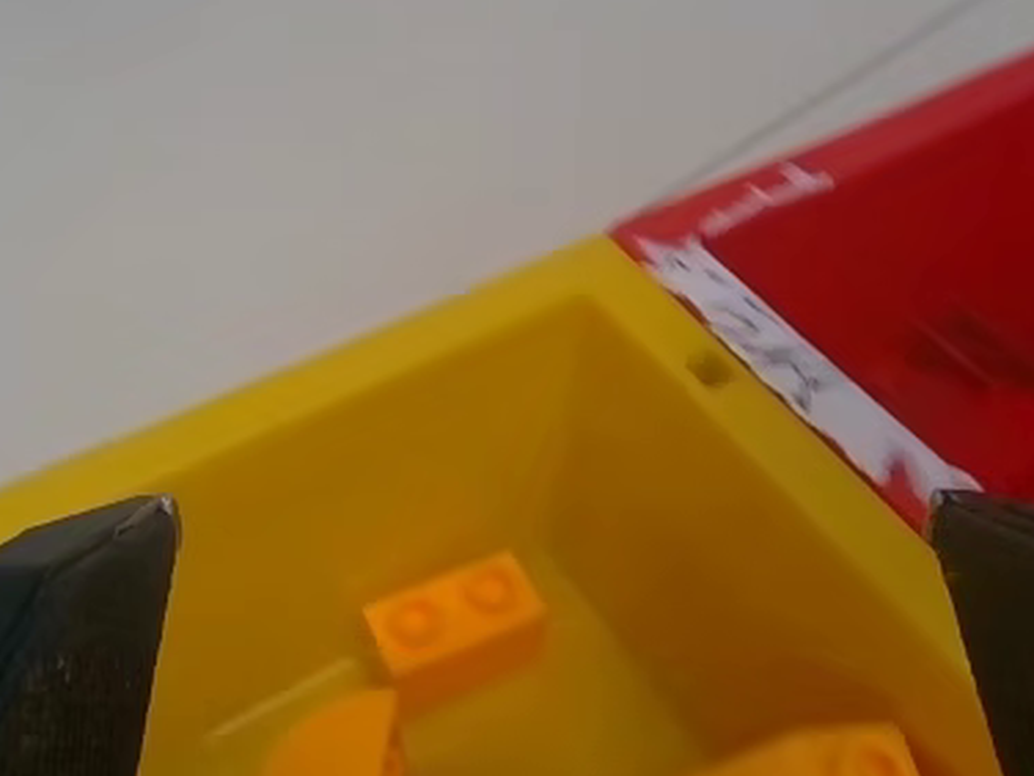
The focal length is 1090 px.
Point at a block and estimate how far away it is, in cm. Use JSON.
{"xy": [460, 631], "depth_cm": 18.7}
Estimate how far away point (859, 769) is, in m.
0.14
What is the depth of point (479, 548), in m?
0.20
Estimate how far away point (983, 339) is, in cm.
23.8
